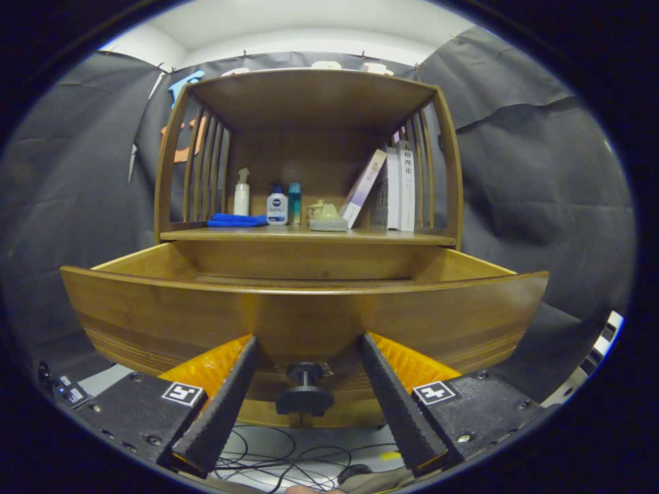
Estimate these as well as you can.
### Depth-wise, the blue cloth @ (236, 220) or the white-and-blue bottle @ (277, 206): which comes first?
The blue cloth

### Find the distance between the point @ (388, 237) and point (349, 367).
254 mm

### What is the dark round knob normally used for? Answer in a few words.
Pulling the drawer open

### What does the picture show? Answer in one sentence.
A gripper is in front of a wooden cabinet with an open drawer, and bottles, a blue cloth and books sit on the shelf above.

### Guess how far the white spray bottle @ (241, 194) is from the lens.
588 mm

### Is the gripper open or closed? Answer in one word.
Open

